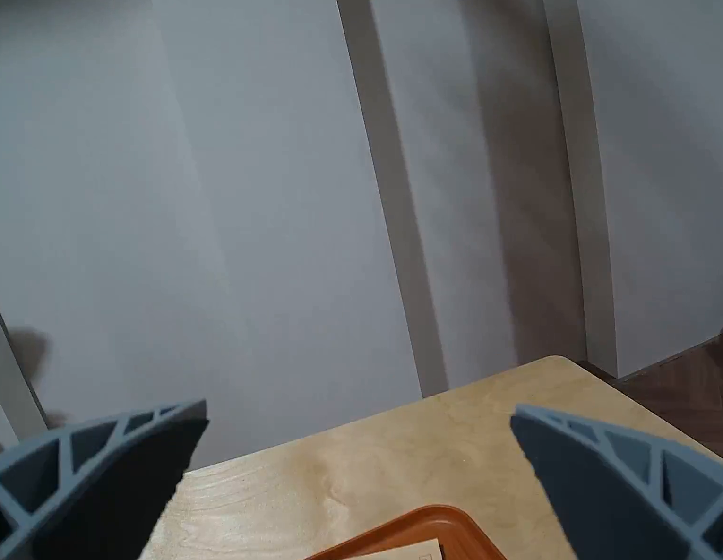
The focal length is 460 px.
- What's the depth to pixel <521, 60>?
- About 1.63 m.
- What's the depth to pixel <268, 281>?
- About 1.41 m.
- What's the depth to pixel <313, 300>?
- About 1.45 m.
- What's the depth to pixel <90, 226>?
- About 1.40 m.
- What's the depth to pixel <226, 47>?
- About 1.23 m.
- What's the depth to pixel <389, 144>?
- About 1.58 m.
